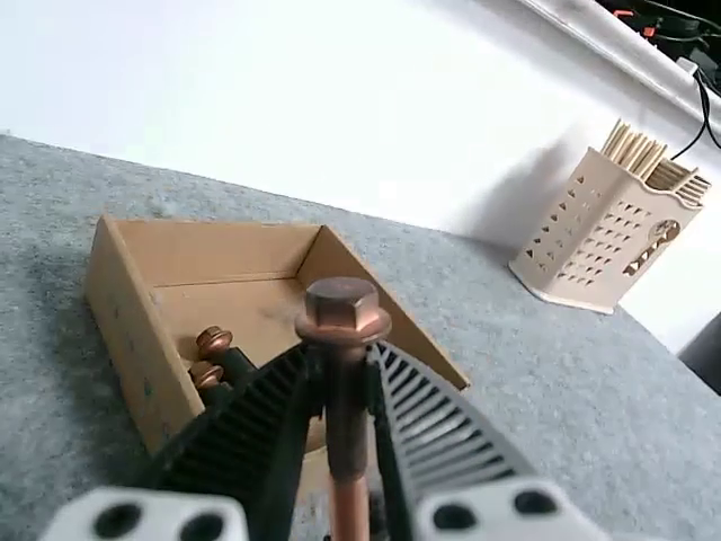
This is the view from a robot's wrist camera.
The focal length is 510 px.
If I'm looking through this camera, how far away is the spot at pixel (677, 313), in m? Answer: 1.00 m
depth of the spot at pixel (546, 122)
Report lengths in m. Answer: 0.57 m
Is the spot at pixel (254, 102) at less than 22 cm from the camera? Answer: no
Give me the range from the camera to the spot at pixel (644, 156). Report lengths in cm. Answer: 57 cm
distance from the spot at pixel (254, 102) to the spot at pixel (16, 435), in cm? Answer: 31 cm
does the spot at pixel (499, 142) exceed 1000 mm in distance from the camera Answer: no
